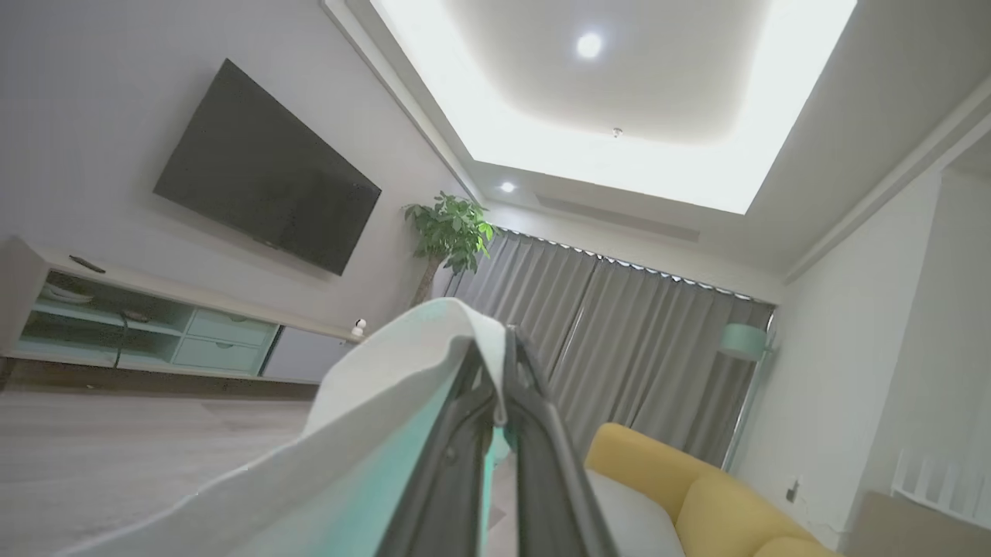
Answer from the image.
Would moving the gripper leftward in the image take it from the plant toward the wall tv?
1. no 2. yes
=> 2
To touch the plant and then the wall tv, should the gripper travel to the right or left?
1. left 2. right
=> 1
Would it be incorrect to say the wall tv sits farther from the lens than the plant?
1. no 2. yes
=> 2
